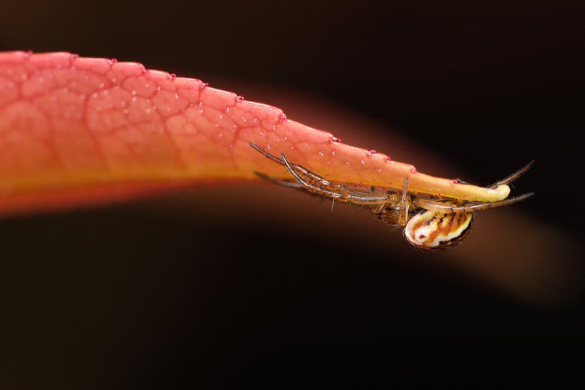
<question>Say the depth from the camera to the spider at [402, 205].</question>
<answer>Roughly 5 centimeters.</answer>
